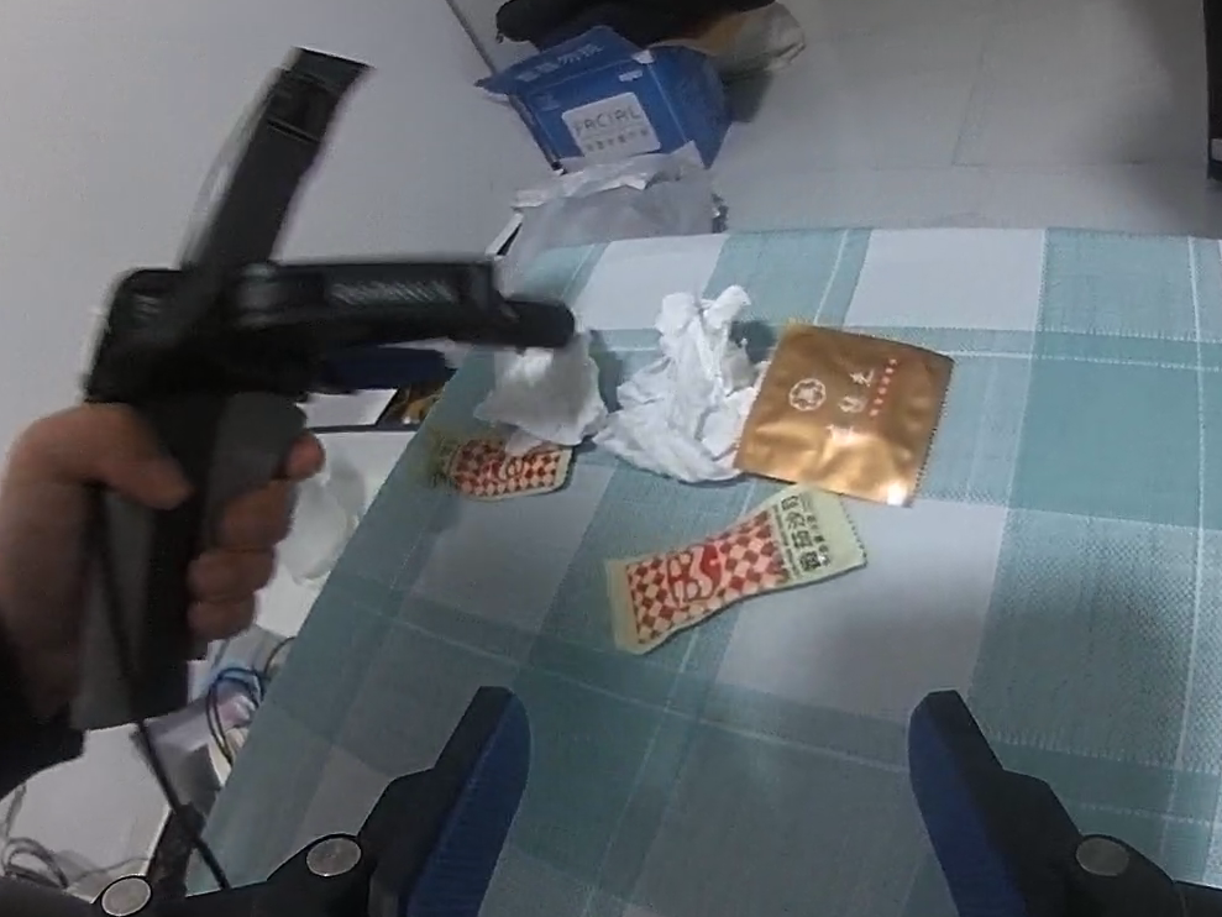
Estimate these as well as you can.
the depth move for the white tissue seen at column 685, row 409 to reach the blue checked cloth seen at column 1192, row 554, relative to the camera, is closer
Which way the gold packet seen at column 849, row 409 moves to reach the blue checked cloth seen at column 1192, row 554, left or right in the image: right.
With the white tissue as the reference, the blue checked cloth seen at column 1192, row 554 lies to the right in the picture.
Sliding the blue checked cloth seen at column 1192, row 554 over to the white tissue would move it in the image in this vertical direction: up.
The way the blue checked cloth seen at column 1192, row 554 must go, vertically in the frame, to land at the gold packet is up.
